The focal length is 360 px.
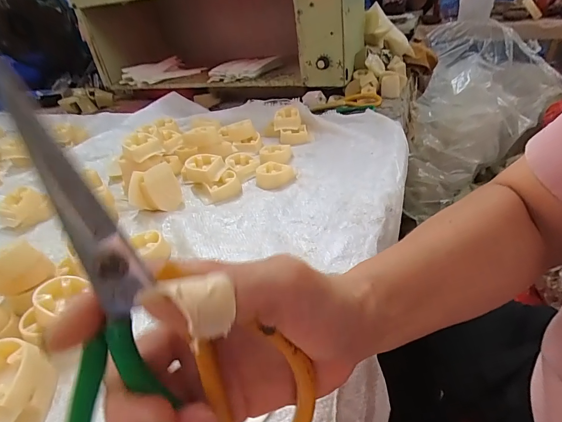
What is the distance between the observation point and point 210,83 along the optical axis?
0.901 meters

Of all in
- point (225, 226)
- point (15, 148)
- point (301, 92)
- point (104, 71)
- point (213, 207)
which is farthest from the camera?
point (104, 71)

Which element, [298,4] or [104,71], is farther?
[104,71]

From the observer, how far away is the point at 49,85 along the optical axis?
1638 millimetres

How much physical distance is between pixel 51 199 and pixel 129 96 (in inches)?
41.70

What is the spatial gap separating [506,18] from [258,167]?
1478 millimetres

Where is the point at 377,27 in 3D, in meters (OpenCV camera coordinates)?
(0.241, -0.460, 0.895)

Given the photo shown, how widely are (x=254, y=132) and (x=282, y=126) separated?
5.3 centimetres

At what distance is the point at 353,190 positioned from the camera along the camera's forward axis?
19.19 inches

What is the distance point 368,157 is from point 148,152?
333mm

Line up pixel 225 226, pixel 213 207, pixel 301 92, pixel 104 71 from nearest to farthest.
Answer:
pixel 225 226, pixel 213 207, pixel 301 92, pixel 104 71

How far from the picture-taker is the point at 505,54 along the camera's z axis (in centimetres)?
115.6

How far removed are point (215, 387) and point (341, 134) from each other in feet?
1.805

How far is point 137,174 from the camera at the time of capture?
473mm

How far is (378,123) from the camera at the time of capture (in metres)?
0.661

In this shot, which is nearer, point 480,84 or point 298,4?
point 298,4

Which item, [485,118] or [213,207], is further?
[485,118]

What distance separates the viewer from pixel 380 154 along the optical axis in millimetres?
557

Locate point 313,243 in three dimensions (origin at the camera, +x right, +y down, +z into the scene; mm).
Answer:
(37, 37, 405)

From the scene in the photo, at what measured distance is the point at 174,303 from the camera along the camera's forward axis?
0.388 feet

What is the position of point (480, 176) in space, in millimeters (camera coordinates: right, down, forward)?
(715, -121, 1267)

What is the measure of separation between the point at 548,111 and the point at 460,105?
0.955ft

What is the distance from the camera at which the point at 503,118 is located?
43.44 inches
